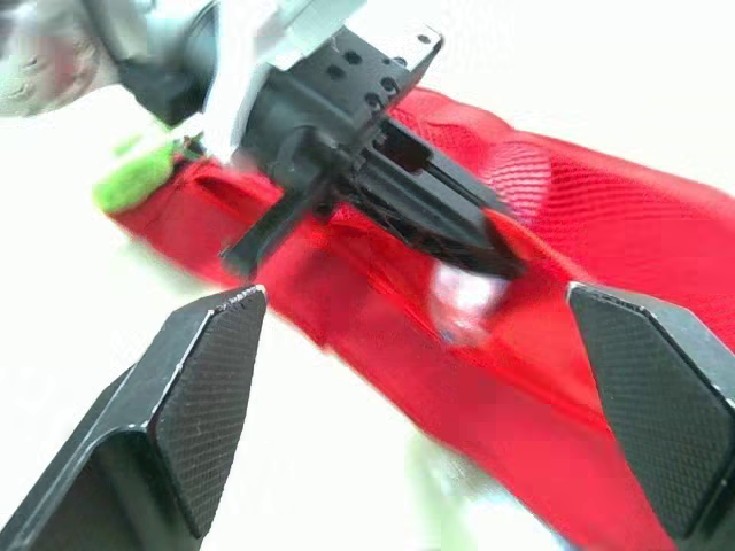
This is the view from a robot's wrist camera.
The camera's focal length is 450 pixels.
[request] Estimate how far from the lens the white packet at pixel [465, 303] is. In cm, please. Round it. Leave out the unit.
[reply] 18
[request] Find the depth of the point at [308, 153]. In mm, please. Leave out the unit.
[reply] 152
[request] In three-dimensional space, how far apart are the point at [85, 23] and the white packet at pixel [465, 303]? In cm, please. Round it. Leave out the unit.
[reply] 17
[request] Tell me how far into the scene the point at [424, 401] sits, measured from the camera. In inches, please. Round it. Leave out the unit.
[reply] 7
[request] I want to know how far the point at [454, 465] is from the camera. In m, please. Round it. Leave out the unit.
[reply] 0.16
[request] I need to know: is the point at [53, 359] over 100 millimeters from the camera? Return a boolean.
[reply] true
